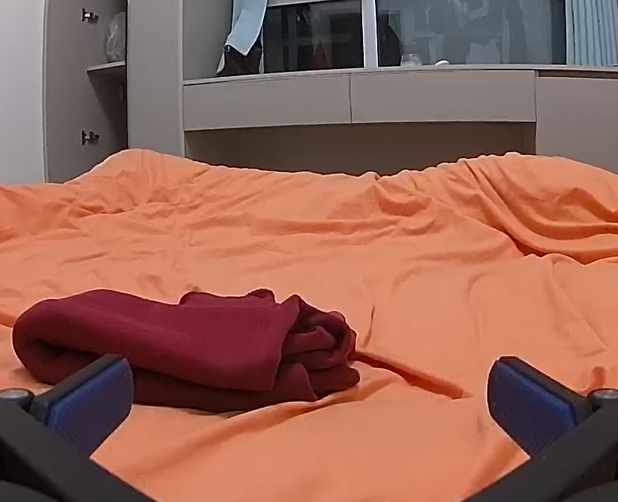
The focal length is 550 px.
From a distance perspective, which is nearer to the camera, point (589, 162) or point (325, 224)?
point (325, 224)

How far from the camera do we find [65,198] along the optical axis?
48.28 inches

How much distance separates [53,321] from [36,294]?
1.330 ft

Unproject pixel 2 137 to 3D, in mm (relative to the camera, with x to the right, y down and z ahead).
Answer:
(-1207, -436, 1913)

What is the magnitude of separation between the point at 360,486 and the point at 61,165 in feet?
7.604

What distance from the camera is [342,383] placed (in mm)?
374

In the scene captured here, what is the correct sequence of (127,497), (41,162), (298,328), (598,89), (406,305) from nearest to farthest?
(127,497), (298,328), (406,305), (598,89), (41,162)

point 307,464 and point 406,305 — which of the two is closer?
point 307,464

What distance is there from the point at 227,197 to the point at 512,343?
96.8 centimetres

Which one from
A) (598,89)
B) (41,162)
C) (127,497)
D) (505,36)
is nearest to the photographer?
(127,497)

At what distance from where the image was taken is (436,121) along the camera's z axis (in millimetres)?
1922

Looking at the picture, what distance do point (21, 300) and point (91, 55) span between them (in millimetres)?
2014

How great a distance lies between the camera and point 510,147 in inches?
77.24

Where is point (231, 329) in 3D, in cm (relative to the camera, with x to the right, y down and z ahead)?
(-5.0, 5.1, 35.7)

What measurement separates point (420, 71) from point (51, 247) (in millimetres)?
1449

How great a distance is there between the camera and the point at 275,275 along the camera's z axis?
2.617 feet

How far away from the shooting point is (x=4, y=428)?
2.89 inches

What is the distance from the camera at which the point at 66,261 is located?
870mm

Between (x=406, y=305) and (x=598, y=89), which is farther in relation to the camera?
(x=598, y=89)

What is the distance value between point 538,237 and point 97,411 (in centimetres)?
93.3

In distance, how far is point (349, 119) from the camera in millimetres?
2012

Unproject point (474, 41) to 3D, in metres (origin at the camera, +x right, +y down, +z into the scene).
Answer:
(0.854, -1.073, 2.624)

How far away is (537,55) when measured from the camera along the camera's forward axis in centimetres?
255.0
